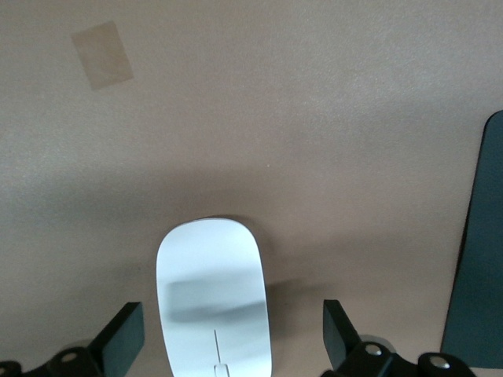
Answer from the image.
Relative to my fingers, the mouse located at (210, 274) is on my left.
